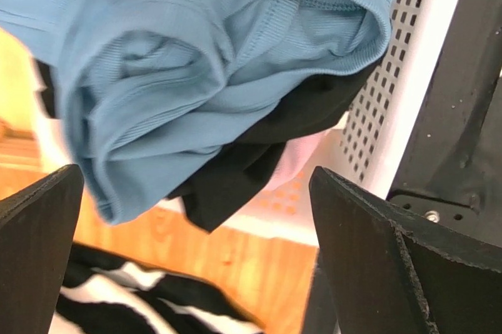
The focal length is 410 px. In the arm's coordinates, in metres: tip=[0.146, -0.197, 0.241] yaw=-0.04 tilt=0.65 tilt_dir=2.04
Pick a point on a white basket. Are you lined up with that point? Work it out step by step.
White basket: at (412, 17)
Spot straight below the gripper: (259, 104)
Gap right in the image ≈ 0.080 m
Gap up in the image ≈ 0.052 m
Image right, in the arm's axes = (cos(yaw), sin(yaw)) = (cos(-0.04), sin(-0.04)) = (0.999, -0.040)
Image up, in the arm's axes = (-sin(yaw), cos(yaw)) = (0.040, 0.999)
Move = gap right × image right + gap up × image up = 0.080 × (0.999, -0.040) + 0.052 × (0.040, 0.999) = (0.082, 0.049) m
New position = tip + move = (0.146, -0.197) + (0.082, 0.049) = (0.228, -0.148) m
Length of the move = √(0.082² + 0.049²) = 0.096 m
Lined up (within 0.02 m)? 0.096 ≥ 0.02, so no
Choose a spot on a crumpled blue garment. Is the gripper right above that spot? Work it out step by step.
Crumpled blue garment: at (187, 37)
Spot straight below the gripper: (259, 104)
Gap right in the image ≈ -0.024 m
Gap up in the image ≈ 0.044 m
Image right, in the arm's axes = (cos(yaw), sin(yaw)) = (cos(-0.04), sin(-0.04)) = (0.999, -0.040)
Image up, in the arm's axes = (-sin(yaw), cos(yaw)) = (0.040, 0.999)
Move = gap right × image right + gap up × image up = -0.024 × (0.999, -0.040) + 0.044 × (0.040, 0.999) = (-0.022, 0.045) m
New position = tip + move = (0.146, -0.197) + (-0.022, 0.045) = (0.124, -0.152) m
Length of the move = √((-0.022)² + 0.045²) = 0.050 m
Lined up (within 0.02 m)? 0.050 ≥ 0.02, so no
